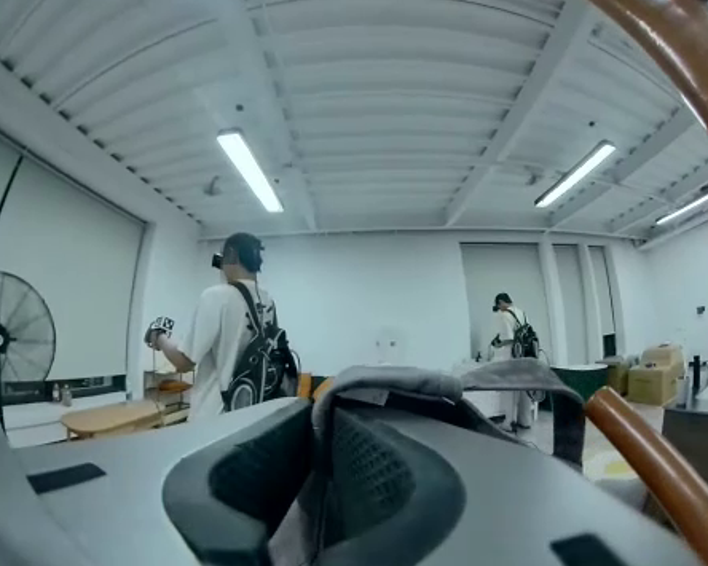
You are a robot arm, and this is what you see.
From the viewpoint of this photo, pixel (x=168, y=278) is 332 cm away.
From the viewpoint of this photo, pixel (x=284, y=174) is 291 cm away.
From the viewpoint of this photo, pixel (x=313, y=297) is 413 cm away.
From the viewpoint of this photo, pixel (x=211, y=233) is 417 cm away.
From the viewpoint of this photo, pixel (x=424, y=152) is 264 cm away.
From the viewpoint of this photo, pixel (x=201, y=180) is 280 cm away.
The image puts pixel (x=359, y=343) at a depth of 400 cm.
